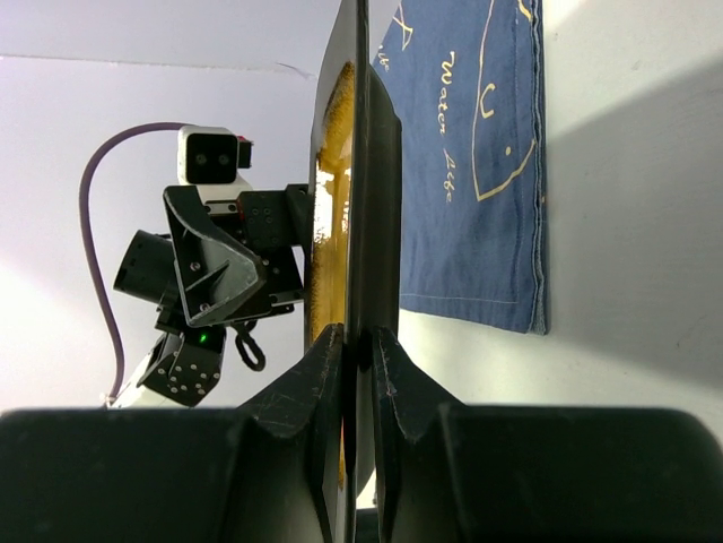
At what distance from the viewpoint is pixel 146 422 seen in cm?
3.3

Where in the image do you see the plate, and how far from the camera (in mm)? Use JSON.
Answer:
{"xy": [359, 170], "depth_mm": 134}

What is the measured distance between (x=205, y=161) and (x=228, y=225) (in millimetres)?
60

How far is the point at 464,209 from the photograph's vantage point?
411mm

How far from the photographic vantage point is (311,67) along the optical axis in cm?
88.9

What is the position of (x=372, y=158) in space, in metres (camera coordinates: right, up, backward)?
(0.005, 0.035, -0.142)

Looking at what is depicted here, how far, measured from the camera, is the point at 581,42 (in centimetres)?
26.6

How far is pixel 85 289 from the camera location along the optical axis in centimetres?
83.0

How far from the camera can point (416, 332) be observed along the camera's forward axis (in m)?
0.557

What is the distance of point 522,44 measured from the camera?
0.321 metres

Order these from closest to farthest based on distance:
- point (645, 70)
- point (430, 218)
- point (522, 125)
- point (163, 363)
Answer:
point (645, 70), point (522, 125), point (163, 363), point (430, 218)

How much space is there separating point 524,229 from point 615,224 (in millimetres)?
83

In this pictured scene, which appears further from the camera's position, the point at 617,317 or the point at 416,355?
the point at 416,355

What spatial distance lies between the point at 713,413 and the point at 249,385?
0.809 metres

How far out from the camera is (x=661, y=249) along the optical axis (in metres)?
0.208

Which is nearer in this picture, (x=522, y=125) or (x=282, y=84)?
(x=522, y=125)

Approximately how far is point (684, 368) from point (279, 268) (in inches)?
10.11

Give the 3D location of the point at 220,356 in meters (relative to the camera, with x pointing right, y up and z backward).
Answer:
(-0.124, -0.079, -0.404)
